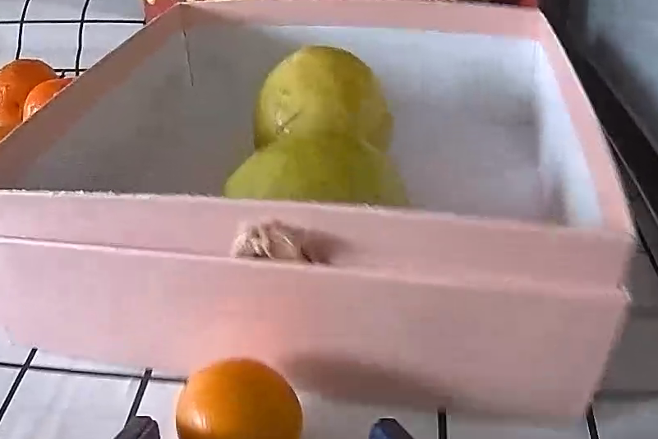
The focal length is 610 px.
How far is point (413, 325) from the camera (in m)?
0.157
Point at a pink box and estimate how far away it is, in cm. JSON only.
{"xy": [485, 297], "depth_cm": 14.4}
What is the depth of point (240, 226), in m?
0.153
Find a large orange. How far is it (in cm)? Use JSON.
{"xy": [238, 415], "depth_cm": 13.4}
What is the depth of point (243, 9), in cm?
30.4
